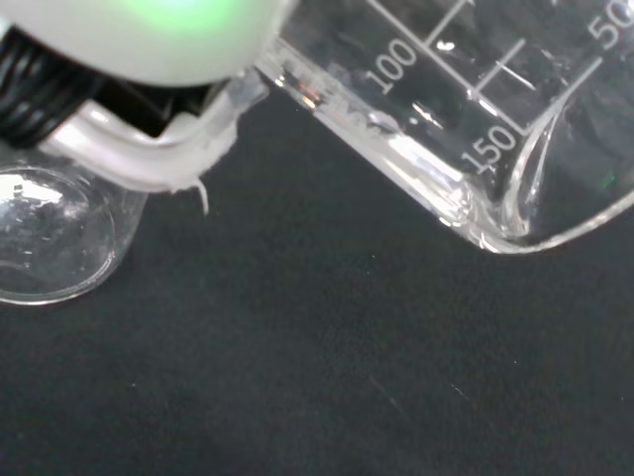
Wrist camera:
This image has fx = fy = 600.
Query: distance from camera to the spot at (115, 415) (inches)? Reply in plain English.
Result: The estimated depth of the spot at (115, 415) from the camera is 7.4in.
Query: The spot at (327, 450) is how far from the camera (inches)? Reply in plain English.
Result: The spot at (327, 450) appears at a camera distance of 8.3in.
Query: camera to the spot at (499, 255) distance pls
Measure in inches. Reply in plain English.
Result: Seen from the camera, the spot at (499, 255) lies at a depth of 12.4in.
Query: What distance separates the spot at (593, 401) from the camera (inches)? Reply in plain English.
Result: The depth at the spot at (593, 401) is 11.3in.
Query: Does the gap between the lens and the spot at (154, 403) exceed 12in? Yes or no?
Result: no
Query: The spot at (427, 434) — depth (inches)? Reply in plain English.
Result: The depth at the spot at (427, 434) is 9.2in.
